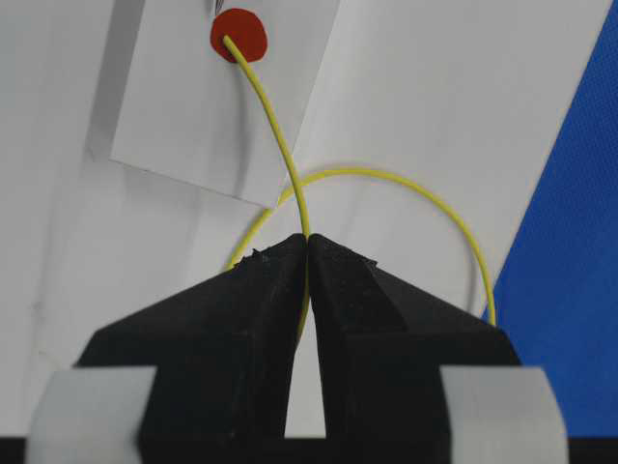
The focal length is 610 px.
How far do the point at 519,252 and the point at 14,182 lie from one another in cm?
18.4

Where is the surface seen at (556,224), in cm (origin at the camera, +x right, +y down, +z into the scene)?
(9.7, -0.1, 23.1)

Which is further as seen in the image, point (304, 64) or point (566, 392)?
point (566, 392)

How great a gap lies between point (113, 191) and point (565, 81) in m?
0.158

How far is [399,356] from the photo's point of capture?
73 mm

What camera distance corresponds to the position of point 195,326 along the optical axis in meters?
0.079

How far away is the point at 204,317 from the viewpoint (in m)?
0.083

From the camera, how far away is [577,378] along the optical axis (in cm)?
25.5

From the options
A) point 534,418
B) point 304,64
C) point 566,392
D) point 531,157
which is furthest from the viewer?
point 566,392

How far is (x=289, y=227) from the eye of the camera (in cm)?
21.9

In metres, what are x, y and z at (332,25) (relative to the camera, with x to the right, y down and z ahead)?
(0.010, -0.059, 0.180)

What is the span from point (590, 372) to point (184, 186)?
0.596 ft

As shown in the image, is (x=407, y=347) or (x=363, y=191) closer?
(x=407, y=347)

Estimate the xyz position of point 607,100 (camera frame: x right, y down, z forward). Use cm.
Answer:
(11.0, -4.5, 21.7)

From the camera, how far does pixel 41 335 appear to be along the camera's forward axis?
22.6 cm

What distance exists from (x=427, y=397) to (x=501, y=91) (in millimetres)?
164

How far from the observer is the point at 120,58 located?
19.6 cm

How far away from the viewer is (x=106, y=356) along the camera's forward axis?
2.82 inches

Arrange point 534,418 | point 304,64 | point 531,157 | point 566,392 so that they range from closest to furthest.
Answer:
point 534,418 < point 304,64 < point 531,157 < point 566,392

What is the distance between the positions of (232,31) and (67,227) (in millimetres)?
90

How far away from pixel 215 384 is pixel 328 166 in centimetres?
15.2

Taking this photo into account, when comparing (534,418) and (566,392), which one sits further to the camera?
(566,392)

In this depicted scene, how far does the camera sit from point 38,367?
230 mm
